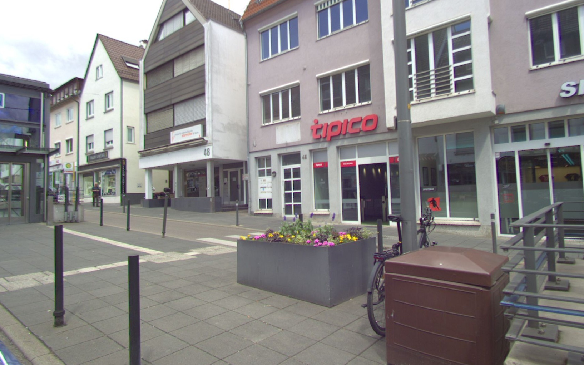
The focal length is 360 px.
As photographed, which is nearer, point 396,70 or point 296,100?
point 396,70

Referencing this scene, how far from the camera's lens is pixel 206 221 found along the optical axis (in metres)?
15.0

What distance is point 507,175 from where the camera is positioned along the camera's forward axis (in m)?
10.8

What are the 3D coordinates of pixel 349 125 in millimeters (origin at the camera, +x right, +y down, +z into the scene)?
(2171, -2094, 13511)

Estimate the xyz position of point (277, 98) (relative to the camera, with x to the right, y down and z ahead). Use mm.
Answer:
(-766, -4276, 18517)

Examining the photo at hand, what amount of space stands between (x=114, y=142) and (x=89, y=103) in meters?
6.06

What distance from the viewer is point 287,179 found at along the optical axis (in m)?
15.8

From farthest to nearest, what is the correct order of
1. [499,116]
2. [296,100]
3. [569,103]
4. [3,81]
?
[296,100]
[3,81]
[499,116]
[569,103]

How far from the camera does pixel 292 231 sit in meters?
11.9

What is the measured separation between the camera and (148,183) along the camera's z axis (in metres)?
23.6

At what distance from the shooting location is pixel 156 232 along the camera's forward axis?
11.6 metres

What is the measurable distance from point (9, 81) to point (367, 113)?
12.6 metres

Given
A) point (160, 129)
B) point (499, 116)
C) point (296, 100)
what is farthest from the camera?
point (160, 129)

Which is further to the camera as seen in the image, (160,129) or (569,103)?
(160,129)

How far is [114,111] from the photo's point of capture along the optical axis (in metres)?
26.4

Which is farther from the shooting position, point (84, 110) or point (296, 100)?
point (84, 110)

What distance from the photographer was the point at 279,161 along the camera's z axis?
52.7 ft

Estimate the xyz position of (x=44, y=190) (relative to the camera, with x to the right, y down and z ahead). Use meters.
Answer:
(-8.89, 0.28, 12.47)

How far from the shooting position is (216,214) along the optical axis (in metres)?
18.7

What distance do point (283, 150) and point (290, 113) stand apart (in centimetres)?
315

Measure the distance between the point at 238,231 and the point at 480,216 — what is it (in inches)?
302

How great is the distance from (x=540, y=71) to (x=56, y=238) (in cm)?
1374

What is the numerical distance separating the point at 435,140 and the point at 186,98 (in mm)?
13892
